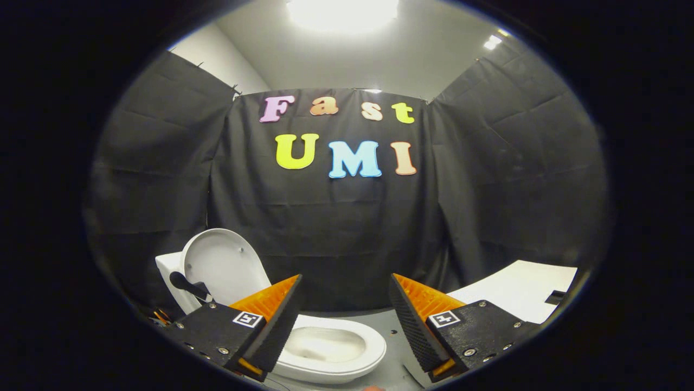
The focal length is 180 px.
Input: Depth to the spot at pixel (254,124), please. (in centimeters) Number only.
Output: 114.4
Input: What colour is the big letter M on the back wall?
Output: The letter M is light blue.
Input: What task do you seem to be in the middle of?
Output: Probably opening or closing the toilet lid
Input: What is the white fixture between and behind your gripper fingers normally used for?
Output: It is a toilet, which people use to relieve themselves and flush the waste away.
